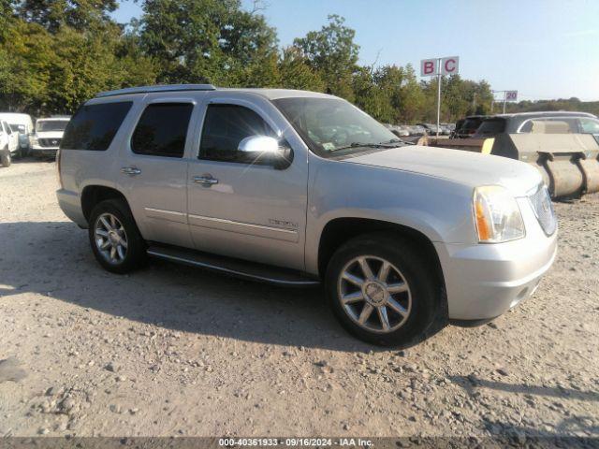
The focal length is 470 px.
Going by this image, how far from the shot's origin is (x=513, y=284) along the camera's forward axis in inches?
119

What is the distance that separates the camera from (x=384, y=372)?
316cm

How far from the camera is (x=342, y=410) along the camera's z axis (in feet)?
9.12

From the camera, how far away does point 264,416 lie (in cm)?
273

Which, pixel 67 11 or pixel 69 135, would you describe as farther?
pixel 67 11

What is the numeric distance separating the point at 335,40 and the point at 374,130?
4660cm

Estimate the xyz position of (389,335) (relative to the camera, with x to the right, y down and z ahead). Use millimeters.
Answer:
(643, 789, 3375)

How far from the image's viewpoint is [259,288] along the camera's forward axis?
469 cm

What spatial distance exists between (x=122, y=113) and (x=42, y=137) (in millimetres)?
16353

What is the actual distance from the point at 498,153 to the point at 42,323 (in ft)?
24.4

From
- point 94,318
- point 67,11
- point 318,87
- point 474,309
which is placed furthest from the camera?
point 67,11

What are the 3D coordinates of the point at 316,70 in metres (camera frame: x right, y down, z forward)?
(1.50, -13.35, 41.12)

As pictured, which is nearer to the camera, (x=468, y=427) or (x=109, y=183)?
(x=468, y=427)

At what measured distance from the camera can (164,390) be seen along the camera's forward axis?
3.00 metres

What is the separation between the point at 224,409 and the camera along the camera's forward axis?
2805mm

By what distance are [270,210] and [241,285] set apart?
1.25 m

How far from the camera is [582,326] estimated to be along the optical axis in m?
3.69

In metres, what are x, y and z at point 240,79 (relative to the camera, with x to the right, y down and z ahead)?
(-3.26, -7.98, 26.00)

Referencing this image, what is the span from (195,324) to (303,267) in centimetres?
103

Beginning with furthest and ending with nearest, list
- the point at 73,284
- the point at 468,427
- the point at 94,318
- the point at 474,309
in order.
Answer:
the point at 73,284
the point at 94,318
the point at 474,309
the point at 468,427

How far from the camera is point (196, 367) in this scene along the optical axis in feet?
10.7

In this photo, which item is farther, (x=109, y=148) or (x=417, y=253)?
(x=109, y=148)

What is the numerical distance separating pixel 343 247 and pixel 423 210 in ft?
2.25
